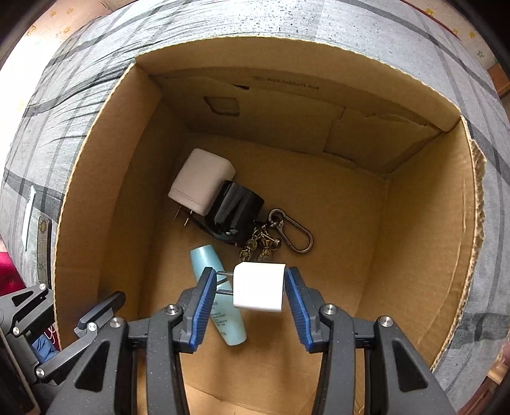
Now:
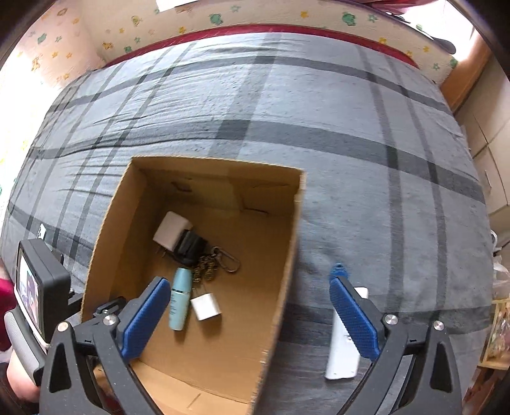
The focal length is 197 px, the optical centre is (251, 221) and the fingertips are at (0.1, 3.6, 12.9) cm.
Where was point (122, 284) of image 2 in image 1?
[117, 271]
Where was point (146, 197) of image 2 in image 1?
[156, 125]
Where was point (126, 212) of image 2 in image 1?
[118, 148]
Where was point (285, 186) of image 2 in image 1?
[423, 127]
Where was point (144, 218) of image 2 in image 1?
[151, 161]
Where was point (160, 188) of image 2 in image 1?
[182, 110]
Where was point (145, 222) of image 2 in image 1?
[153, 168]
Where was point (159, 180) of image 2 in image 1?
[182, 95]
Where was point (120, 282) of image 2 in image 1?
[112, 267]
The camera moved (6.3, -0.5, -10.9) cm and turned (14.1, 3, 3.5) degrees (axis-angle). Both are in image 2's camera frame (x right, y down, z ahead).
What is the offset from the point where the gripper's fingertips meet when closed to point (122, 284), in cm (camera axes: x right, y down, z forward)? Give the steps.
Same point in image 1: (117, 271)
Lens distortion: large, but it has little effect on this depth
With the camera's turn undone = (117, 271) rotated by (-14.1, -3, -3.5) degrees = (91, 341)
Parallax in y = 341 - 284 = 57 px
Pixels from centre = 341 - 221 = 120 px
Depth = (focal length · move down - pixels from centre · move ahead) / parallax = (197 · (-0.5) - 120 · (-10.9)) / 57 = (-98.5 - (-1308)) / 57 = 1209.5 / 57 = 21.2 cm
Right of the camera ≈ -17.3 cm
Down from the camera ≈ 8.5 cm
From the fingertips = (right, down, depth) - fingertips = (-17.3, 8.5, 21.2) - (0.1, 3.6, 12.9) = (-17.4, 4.9, 8.3) cm
Between the fingers? no
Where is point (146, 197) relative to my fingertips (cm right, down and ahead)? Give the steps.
Same point in image 1: (156, 125)
Lens distortion: too large to triangulate
Estimated depth ≈ 25.1 cm
Right of the camera ≈ -15.1 cm
Down from the camera ≈ -3.4 cm
From the fingertips = (right, down, depth) - fingertips = (-15.1, -3.4, 25.1) - (0.1, 3.6, 12.9) = (-15.2, -7.0, 12.2) cm
Between the fingers? no
